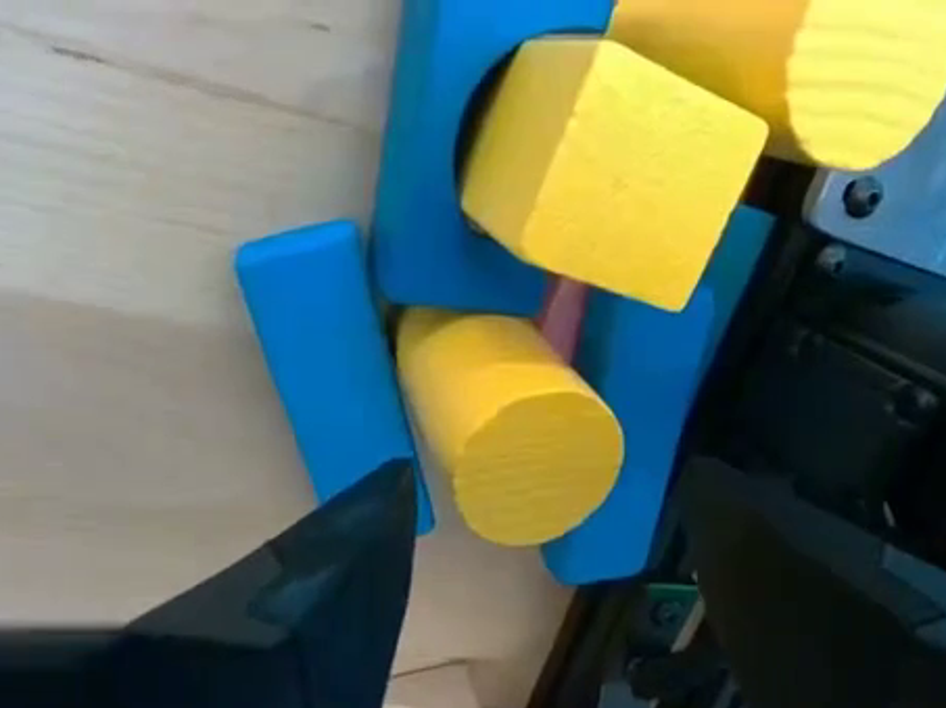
Q: Would sliding the flat blue block at (320, 356) leftward in the image start closing the horizontal gap to the smooth yellow cylinder at (508, 427)?
A: No
Q: Hauling the smooth yellow cylinder at (508, 427) over to the flat blue block at (320, 356), which side of the smooth yellow cylinder at (508, 427) is the trailing side, right or left?
A: Right
